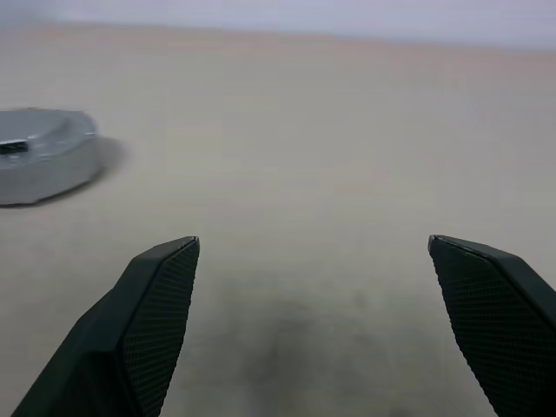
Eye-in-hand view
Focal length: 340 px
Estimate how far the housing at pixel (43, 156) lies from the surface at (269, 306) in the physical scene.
5.9 inches

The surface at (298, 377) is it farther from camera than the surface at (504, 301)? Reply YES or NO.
YES

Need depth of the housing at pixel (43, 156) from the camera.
7.4 inches

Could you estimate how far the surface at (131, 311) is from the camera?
2.5 inches

